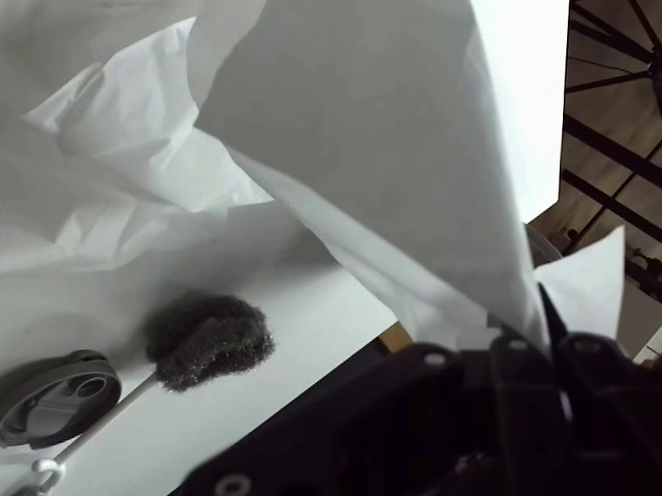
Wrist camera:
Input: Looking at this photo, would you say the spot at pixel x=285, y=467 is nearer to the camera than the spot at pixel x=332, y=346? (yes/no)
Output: yes
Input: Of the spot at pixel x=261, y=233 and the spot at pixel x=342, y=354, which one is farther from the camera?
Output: spot at pixel x=342, y=354
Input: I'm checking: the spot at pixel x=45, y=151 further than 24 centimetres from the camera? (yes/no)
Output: yes
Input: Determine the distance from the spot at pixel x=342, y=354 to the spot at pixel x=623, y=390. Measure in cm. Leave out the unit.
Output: 59.7
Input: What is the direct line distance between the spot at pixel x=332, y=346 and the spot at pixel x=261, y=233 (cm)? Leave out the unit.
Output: 19.9
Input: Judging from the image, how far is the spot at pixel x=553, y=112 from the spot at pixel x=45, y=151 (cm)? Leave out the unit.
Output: 50.3
